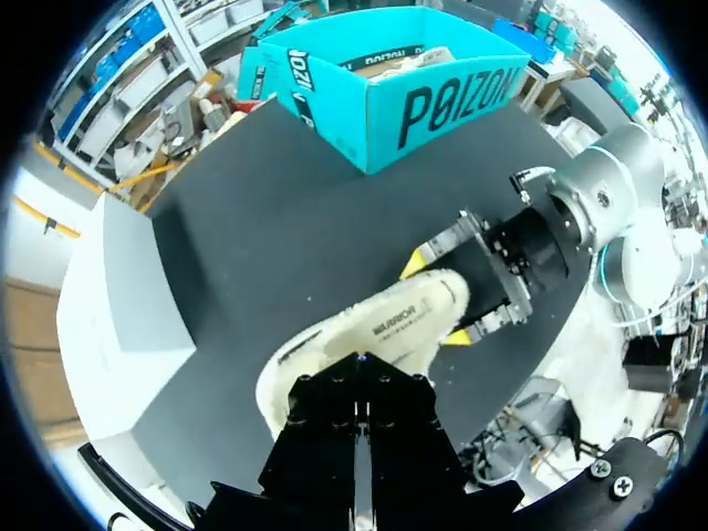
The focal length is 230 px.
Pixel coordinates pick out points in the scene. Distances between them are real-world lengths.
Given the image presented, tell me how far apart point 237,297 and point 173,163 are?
5.522 ft

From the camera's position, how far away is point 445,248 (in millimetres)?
231

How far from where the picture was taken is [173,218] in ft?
1.049

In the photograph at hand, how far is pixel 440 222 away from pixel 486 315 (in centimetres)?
13.7

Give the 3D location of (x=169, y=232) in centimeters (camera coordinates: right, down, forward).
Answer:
(-34.5, -7.1, 31.4)

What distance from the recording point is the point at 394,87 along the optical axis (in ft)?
0.576

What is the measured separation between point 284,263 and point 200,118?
1638 millimetres

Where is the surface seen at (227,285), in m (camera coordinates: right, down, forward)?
(-0.186, 0.019, 0.289)

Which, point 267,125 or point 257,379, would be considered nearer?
point 257,379

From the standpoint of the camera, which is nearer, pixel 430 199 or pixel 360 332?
pixel 360 332

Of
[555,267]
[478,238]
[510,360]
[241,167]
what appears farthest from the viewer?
[241,167]

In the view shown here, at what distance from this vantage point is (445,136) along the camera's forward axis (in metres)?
0.325

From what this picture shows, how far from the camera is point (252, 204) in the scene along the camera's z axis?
314 millimetres

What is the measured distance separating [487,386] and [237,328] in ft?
1.118

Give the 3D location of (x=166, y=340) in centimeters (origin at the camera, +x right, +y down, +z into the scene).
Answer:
(-25.7, 9.0, 22.0)

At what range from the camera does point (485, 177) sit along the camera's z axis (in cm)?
30.9

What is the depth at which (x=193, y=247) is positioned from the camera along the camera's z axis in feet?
0.999

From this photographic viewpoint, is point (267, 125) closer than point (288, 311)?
No

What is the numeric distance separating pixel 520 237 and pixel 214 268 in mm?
378

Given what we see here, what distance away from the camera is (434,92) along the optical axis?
0.209 metres

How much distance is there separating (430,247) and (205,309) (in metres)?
0.313

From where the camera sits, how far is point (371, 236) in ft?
0.967

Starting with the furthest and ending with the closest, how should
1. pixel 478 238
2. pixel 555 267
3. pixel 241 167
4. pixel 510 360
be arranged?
pixel 241 167
pixel 510 360
pixel 478 238
pixel 555 267
